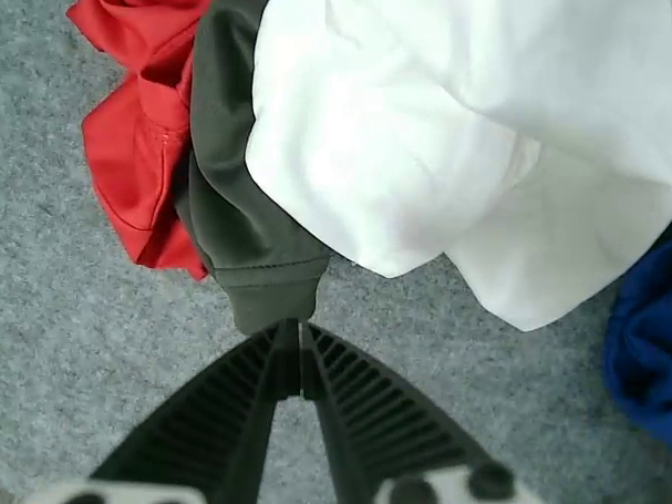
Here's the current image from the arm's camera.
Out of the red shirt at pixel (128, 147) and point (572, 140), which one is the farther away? The red shirt at pixel (128, 147).
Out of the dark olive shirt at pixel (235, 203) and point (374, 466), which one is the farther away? The dark olive shirt at pixel (235, 203).
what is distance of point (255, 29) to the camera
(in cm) About 16.1 centimetres from the camera.
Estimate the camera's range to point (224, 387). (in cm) Looks like 10.4 centimetres.
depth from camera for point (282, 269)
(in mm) It's roughly 178 millimetres from the lens.
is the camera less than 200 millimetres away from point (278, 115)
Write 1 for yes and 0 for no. 1
